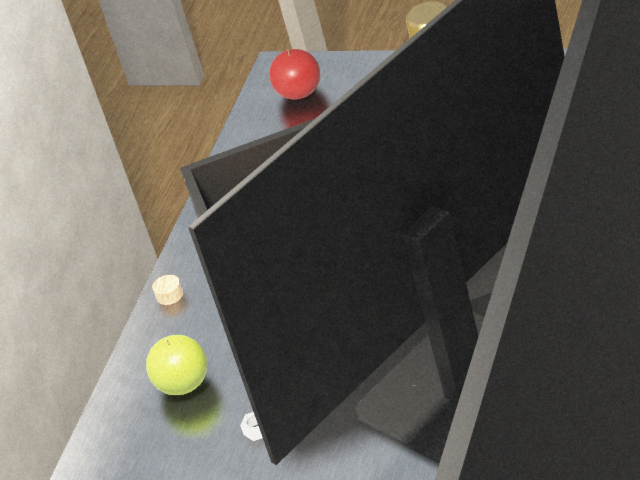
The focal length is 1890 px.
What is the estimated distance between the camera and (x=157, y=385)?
2.414 m

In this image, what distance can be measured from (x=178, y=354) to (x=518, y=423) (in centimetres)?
76.3

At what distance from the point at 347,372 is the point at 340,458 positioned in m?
0.177

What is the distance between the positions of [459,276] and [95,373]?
1137mm

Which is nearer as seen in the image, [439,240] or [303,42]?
[439,240]

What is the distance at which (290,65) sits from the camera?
2.826 meters

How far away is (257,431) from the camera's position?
7.686ft

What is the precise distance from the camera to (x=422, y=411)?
2.311 meters

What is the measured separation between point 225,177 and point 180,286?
0.167 meters

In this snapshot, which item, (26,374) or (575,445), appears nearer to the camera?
(575,445)

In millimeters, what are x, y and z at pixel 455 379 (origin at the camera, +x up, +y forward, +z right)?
(-168, 2281, 164)

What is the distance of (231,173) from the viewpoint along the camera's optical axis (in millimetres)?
2538

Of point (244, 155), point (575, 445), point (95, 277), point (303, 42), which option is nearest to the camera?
point (575, 445)

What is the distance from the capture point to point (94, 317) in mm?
3189

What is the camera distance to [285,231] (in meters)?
2.000

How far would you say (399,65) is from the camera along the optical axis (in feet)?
6.722

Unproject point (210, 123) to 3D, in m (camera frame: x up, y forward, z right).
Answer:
(0.274, 4.451, -0.258)
